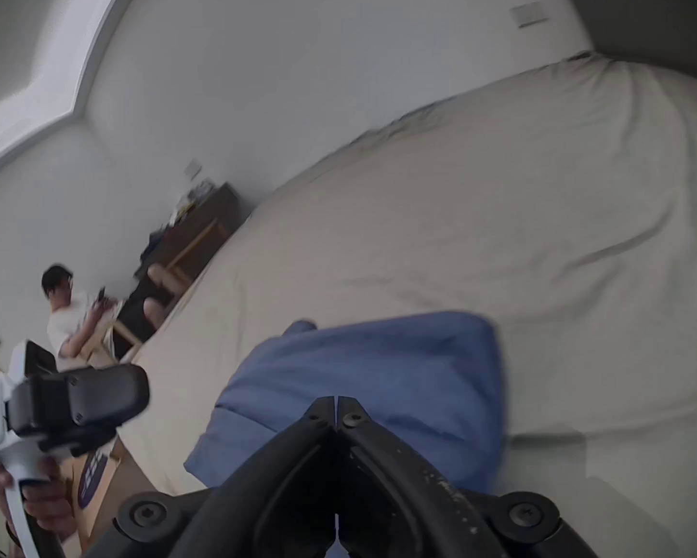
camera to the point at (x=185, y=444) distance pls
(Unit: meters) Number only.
0.294
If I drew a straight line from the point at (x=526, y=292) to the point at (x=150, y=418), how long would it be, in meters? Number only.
0.644
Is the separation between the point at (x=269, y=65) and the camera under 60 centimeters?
no
